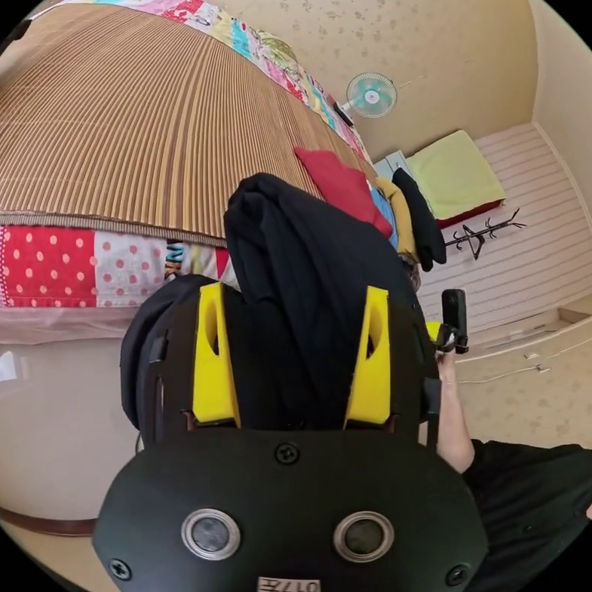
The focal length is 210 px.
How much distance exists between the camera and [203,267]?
261 millimetres

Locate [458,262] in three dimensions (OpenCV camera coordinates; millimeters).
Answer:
(1859, -367, 2009)

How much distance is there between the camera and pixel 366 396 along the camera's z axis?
0.067 meters

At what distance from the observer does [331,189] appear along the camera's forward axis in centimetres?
53.9

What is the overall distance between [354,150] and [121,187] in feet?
4.151

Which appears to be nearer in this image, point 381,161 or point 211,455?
point 211,455

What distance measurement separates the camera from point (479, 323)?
1884mm

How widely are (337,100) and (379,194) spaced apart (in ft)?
4.449

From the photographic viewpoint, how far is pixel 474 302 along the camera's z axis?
1.914 meters

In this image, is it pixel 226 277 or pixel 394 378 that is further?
pixel 226 277

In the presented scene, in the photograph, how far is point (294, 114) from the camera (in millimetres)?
600

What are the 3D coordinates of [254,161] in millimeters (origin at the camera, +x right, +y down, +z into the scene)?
(-81, -259, 360)

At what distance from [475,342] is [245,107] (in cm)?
275.4

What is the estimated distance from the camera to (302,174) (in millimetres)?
491

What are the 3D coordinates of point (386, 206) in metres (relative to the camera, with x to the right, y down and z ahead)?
(0.341, -0.336, 0.717)

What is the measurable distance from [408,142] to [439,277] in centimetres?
161.7

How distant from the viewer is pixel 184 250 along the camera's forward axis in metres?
0.235

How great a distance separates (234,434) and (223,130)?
451 millimetres

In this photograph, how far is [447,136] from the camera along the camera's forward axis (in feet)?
5.442

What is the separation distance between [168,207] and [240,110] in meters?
0.358

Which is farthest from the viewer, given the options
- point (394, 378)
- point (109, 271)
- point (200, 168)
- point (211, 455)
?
point (200, 168)

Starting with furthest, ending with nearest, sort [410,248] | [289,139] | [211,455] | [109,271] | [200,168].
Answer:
1. [410,248]
2. [289,139]
3. [200,168]
4. [109,271]
5. [211,455]

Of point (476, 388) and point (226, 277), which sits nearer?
point (226, 277)
